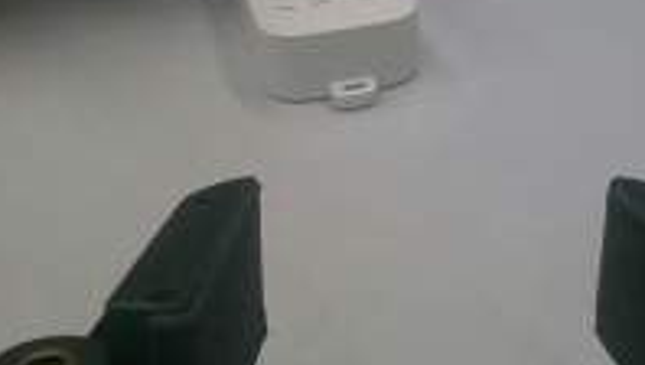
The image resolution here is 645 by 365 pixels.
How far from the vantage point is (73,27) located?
13.86 inches

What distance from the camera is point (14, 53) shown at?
13.27 inches

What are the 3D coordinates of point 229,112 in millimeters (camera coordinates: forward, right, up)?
(292, -37, 29)

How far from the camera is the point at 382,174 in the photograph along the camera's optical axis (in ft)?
0.843

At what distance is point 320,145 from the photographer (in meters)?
0.272

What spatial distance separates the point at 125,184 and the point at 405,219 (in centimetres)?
10.3

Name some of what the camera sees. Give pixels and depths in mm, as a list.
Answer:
- power strip [320,17]: 284 mm

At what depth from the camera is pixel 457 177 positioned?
0.829ft

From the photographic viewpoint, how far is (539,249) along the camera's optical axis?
0.739 feet

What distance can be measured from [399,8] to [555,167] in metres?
0.091

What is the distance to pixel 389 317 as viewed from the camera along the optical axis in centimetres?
20.8

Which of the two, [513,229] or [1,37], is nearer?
[513,229]

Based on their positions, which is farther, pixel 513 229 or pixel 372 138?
pixel 372 138

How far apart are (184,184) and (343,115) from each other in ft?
0.229

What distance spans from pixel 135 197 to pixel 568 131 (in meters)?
0.164

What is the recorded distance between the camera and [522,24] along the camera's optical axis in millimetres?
334

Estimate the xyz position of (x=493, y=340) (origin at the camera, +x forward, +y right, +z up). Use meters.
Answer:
(0.199, 0.049, -0.045)
